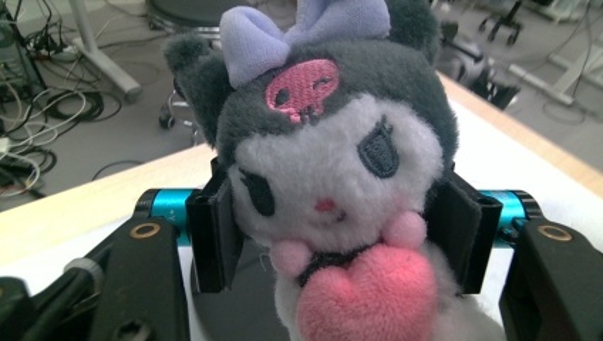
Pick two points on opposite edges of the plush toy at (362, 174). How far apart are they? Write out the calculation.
Physical size ~ 5.8 cm
Opposite edges: (234, 201), (453, 155)
Size in the image = sqrt((453 - 234)**2 + (201 - 155)**2) = 224 px
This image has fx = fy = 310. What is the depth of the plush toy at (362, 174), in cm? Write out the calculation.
Depth = focal length * physical size / size in the image = 310 * 5.8 / 224 = 8.0 cm
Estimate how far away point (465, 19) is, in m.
3.27
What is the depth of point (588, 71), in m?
2.53
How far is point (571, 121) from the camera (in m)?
2.12
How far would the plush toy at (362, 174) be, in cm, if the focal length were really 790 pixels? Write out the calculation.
Depth = focal length * physical size / size in the image = 790 * 5.8 / 224 = 20.5 cm
